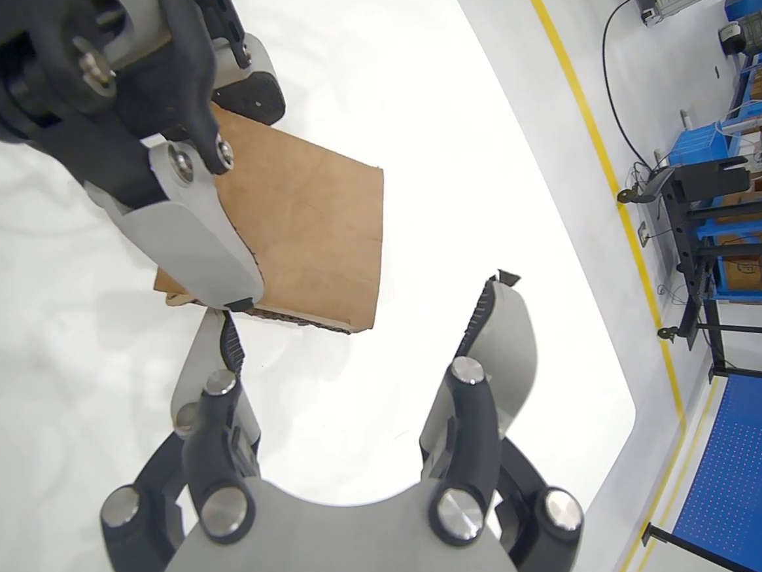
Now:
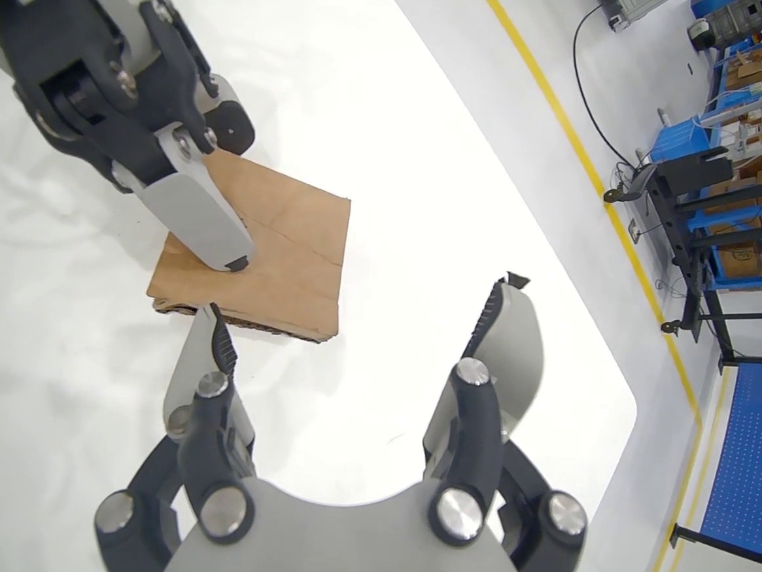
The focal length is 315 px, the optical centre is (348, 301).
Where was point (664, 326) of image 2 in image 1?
[661, 332]
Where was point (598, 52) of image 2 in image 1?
[627, 44]
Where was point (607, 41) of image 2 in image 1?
[637, 34]
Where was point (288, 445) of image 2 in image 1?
[294, 435]
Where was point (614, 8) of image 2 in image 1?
[648, 0]
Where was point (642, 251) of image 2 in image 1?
[649, 255]
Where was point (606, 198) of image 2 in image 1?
[620, 198]
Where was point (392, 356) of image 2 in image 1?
[405, 351]
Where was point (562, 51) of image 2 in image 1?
[592, 40]
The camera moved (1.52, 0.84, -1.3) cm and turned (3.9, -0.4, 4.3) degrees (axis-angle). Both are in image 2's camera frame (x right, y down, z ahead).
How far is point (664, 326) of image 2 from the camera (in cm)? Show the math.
Match in image 1: (661, 332)
Lens distortion: too large to triangulate
Depth by eye ~ 184.0 cm
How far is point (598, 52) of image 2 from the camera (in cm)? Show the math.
Match in image 1: (627, 44)
Lens distortion: too large to triangulate
Depth by eye ~ 173.4 cm
